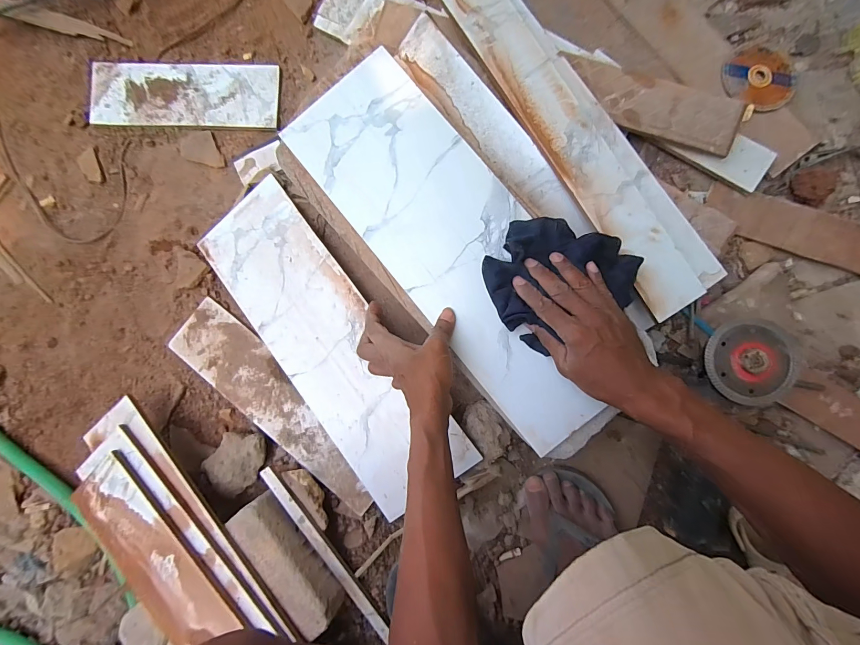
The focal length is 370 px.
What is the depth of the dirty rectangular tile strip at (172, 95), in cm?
57.3
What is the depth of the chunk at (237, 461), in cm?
54.0
